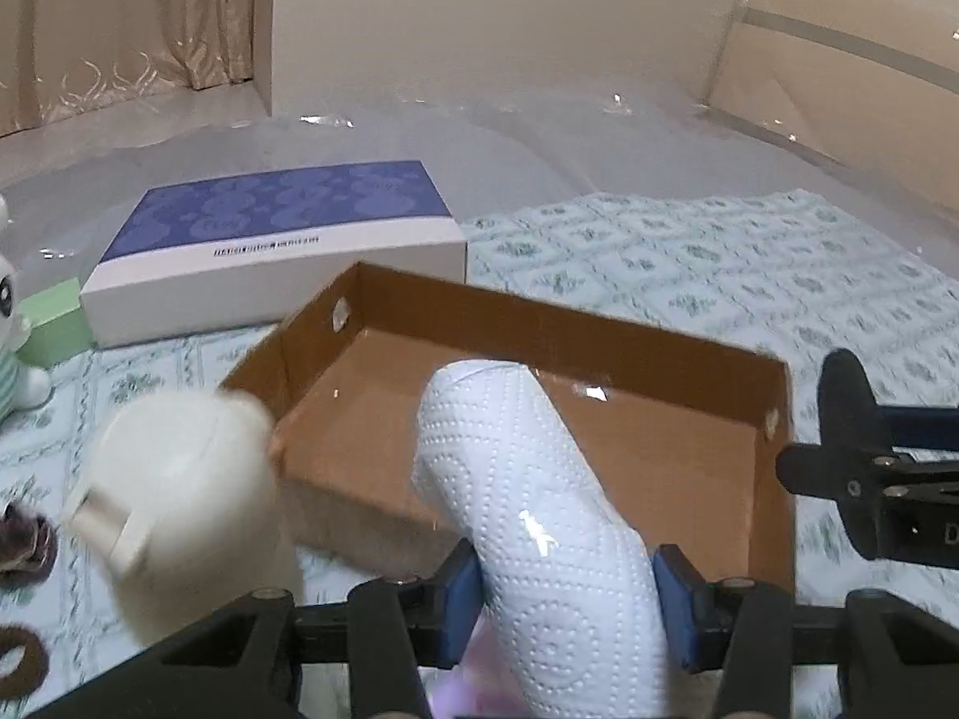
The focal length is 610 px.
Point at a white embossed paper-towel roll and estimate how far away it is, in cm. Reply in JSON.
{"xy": [500, 463], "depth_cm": 14.3}
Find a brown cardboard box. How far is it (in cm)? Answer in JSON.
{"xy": [684, 438], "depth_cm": 42.4}
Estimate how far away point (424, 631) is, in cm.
9.7
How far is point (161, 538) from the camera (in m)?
0.115
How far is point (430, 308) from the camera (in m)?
0.449
